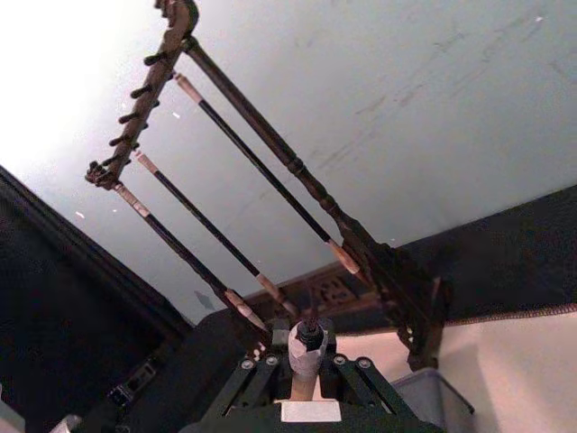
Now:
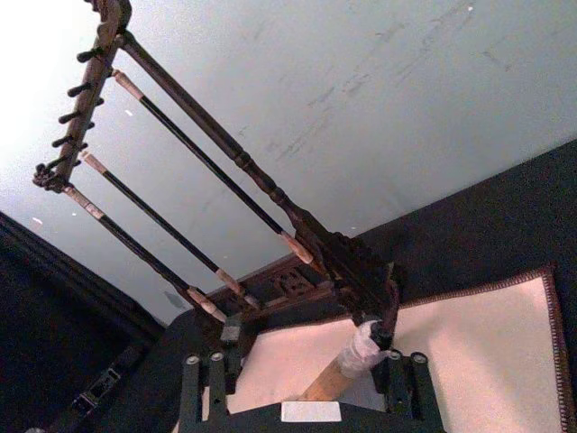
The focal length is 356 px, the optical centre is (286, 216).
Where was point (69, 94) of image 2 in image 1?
[132, 96]
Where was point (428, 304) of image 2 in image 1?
[476, 324]
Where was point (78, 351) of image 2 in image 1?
[110, 343]
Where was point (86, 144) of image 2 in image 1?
[138, 144]
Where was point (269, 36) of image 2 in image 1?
[322, 44]
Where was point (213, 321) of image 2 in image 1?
[247, 324]
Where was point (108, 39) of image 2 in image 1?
[174, 44]
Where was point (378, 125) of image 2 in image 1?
[428, 137]
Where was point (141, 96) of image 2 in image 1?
[201, 100]
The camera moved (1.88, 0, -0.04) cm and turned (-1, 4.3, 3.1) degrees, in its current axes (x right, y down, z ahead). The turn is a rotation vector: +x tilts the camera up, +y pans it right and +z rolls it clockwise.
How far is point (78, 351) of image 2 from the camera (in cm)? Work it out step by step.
Same point in image 1: (110, 343)
Lens distortion: small
With the camera's turn undone = (110, 343) rotated by (1, -4.3, -3.1) degrees = (84, 351)
Disparity in x = 84 - 78 = 6 px, too small to triangulate
Depth ~ 97.9 cm
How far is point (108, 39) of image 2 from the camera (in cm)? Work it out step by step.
Same point in image 1: (174, 44)
Lens distortion: small
With the camera's turn undone = (174, 44) rotated by (1, -4.3, -3.1) degrees = (133, 39)
Disparity in x = 133 - 108 = 25 px
Pixels from centre = 133 - 286 = -153 px
Depth = (focal length * move right - pixels from centre * move ahead) / disparity = (356 * 1.88 - (-153) * (-0.04)) / 25 = (669.28 - 6.12) / 25 = 663.16 / 25 = 26.5 cm
